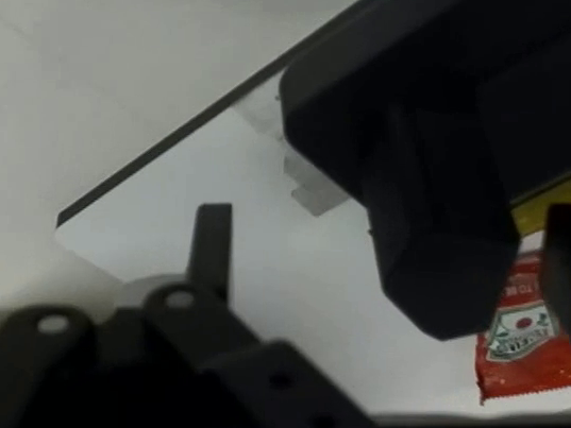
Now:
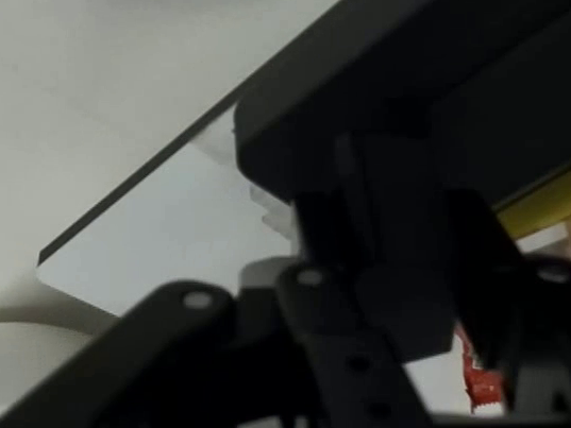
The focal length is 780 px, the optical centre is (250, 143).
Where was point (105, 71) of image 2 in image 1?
[162, 76]
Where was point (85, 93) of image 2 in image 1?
[135, 98]
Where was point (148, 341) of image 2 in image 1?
on the gripper
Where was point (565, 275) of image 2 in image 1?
on the gripper
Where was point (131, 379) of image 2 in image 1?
on the gripper
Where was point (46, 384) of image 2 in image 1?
on the gripper
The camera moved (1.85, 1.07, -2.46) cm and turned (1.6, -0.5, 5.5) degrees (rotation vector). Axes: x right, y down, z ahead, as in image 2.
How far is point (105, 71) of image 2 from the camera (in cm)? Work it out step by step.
Same point in image 1: (162, 76)
Lens distortion: small
Corrected for the turn = (162, 76) rotated by (-1.6, 0.5, -5.5) degrees = (164, 106)
Shift in x = 164 - 105 = 59 px
Pixels from centre = 164 - 250 = -86 px
Depth = (focal length × move right - pixels from centre × move ahead) / shift = (780 × 1.85 - (-86) × (-2.46)) / 59 = (1443 - 211.56) / 59 = 1231.44 / 59 = 20.9 cm
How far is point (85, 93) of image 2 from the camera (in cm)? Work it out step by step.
Same point in image 1: (135, 98)
Lens distortion: small
Corrected for the turn = (135, 98) rotated by (-1.6, 0.5, -5.5) degrees = (139, 131)
Shift in x = 139 - 85 = 54 px
Pixels from centre = 139 - 250 = -111 px
Depth = (focal length × move right - pixels from centre × move ahead) / shift = (780 × 1.85 - (-111) × (-2.46)) / 54 = (1443 - 273.06) / 54 = 1169.94 / 54 = 21.7 cm
